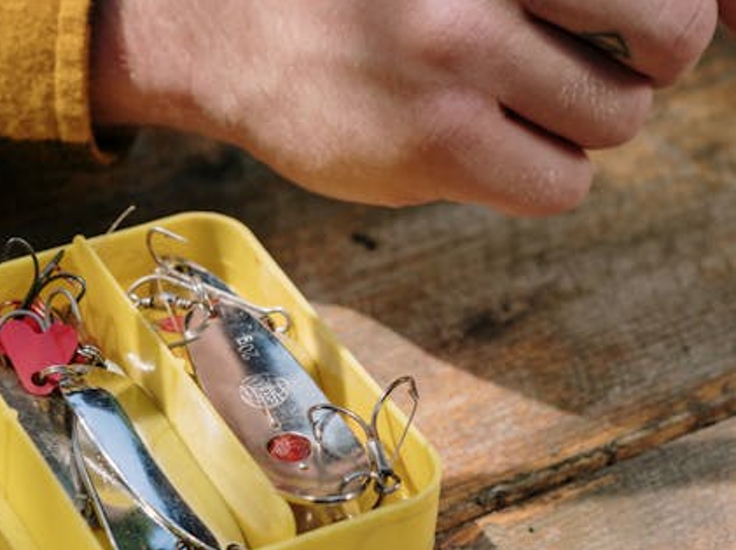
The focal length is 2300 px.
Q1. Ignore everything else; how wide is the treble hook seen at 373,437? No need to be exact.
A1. 2 centimeters

